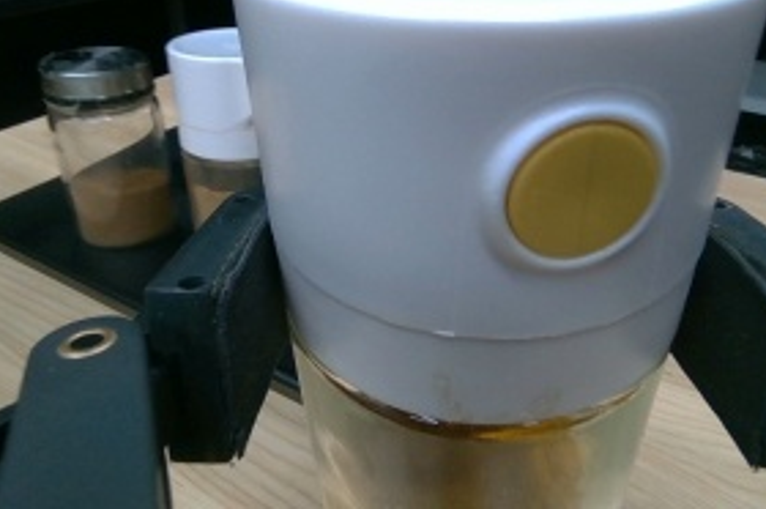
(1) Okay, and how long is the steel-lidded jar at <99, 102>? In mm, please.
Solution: 105
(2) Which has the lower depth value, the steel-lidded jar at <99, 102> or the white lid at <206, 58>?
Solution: white lid
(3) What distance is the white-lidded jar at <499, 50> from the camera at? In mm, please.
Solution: 45
